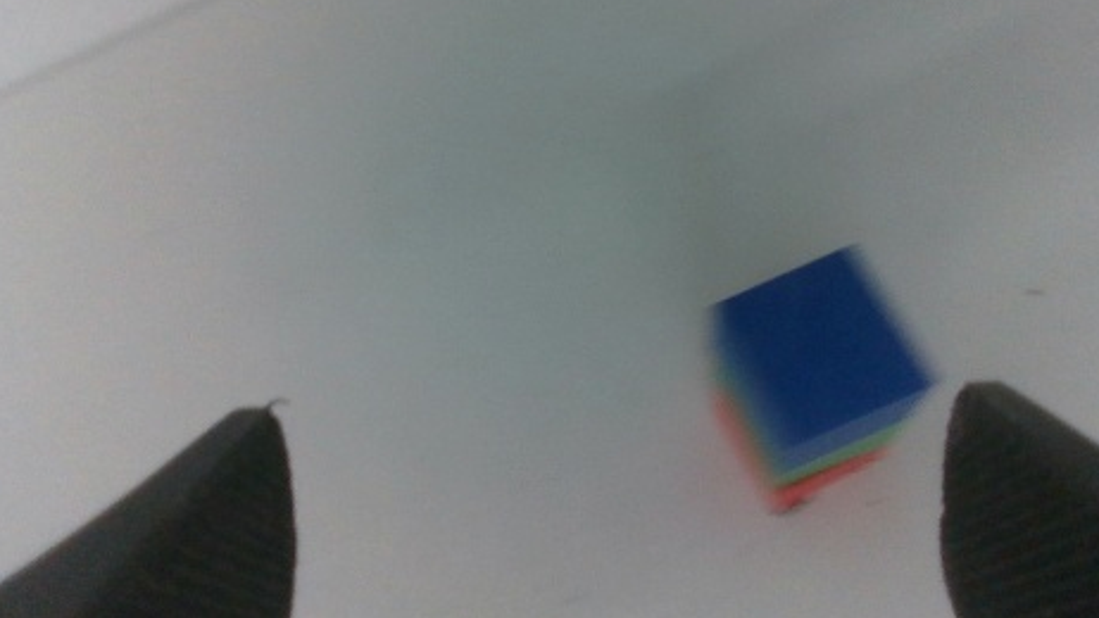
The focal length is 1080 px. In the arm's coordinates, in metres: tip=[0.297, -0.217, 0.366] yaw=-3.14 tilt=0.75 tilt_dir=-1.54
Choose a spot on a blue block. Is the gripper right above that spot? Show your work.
Blue block: at (824, 367)
Going straight down, the gripper lands at: (631, 596)
Offset right in the image: about 0.061 m
Offset up in the image: about 0.057 m
Image right, in the arm's axes = (cos(yaw), sin(yaw)) = (cos(-3.14), sin(-3.14)) = (-1.000, -0.002)
Image up, in the arm's axes = (-sin(yaw), cos(yaw)) = (0.002, -1.000)
Move = offset right * image right + offset up * image up = 0.061 * (-1.000, -0.002) + 0.057 * (0.002, -1.000) = (-0.061, -0.057) m
New position = tip + move = (0.297, -0.217) + (-0.061, -0.057) = (0.236, -0.274) m
Distance to move = sqrt((-0.061)^2 + (-0.057)^2) = 0.083 m
Lined up (within 0.02 m)? 0.083 >= 0.02, so no
